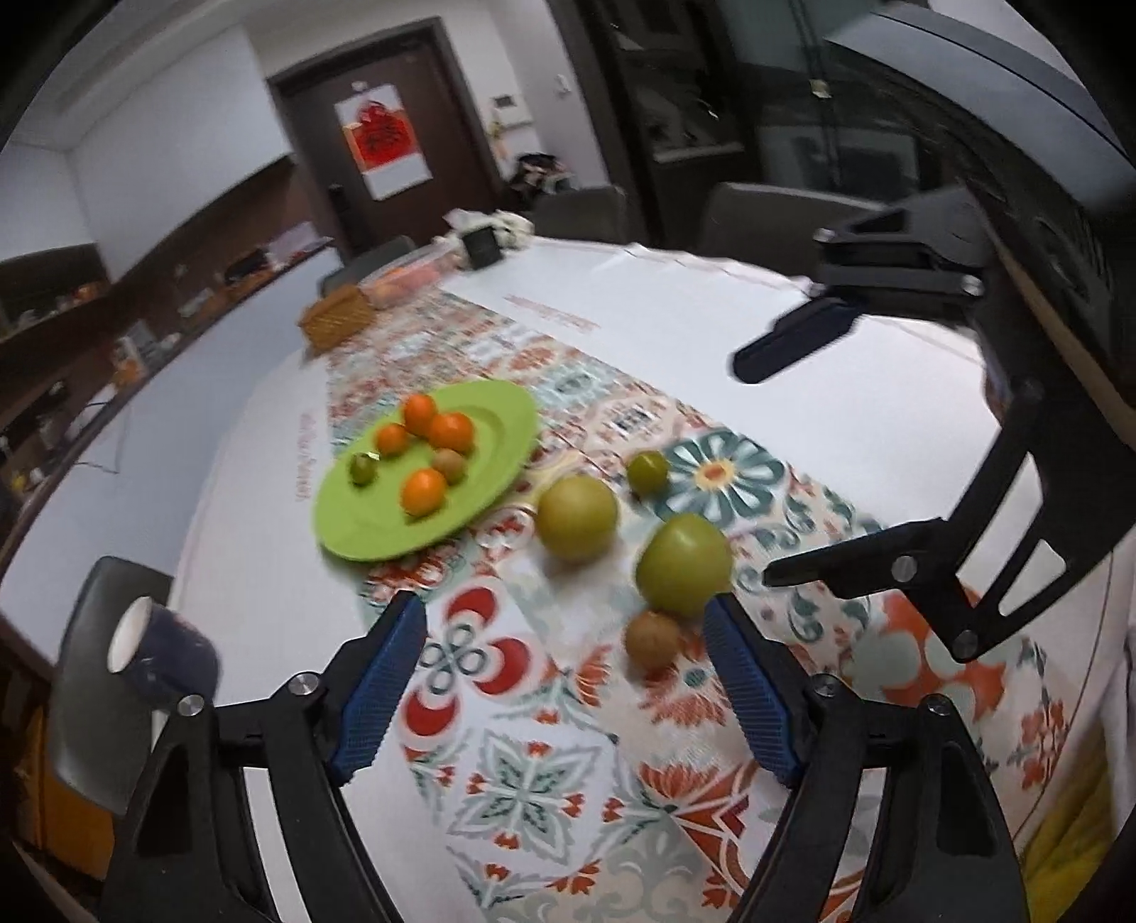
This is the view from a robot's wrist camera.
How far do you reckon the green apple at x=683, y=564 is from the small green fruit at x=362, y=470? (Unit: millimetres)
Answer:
299 millimetres
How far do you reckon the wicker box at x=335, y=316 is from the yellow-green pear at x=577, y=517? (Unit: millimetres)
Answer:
865 millimetres
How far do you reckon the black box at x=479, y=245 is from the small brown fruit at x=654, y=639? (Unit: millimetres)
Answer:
949 millimetres
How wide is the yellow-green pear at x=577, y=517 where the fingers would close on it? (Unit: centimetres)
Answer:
4.7 centimetres
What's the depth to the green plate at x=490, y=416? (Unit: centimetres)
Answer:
38.7 centimetres
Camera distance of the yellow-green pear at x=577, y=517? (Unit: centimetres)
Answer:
22.6 centimetres
